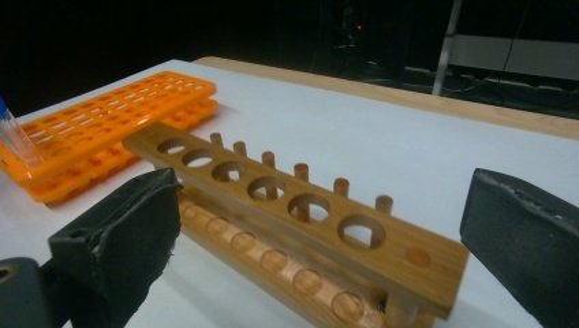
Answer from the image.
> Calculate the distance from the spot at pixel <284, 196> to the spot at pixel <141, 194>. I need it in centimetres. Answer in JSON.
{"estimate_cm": 10.1}
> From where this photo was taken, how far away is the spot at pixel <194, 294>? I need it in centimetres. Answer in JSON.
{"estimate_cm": 21.5}
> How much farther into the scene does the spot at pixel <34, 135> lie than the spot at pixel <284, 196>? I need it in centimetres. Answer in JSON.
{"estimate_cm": 16.5}
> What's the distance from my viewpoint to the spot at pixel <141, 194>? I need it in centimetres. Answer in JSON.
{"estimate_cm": 7.1}
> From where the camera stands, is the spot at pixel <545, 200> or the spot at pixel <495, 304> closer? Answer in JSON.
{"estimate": "spot at pixel <545, 200>"}
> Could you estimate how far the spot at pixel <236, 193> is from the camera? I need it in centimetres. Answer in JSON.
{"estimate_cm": 17.2}
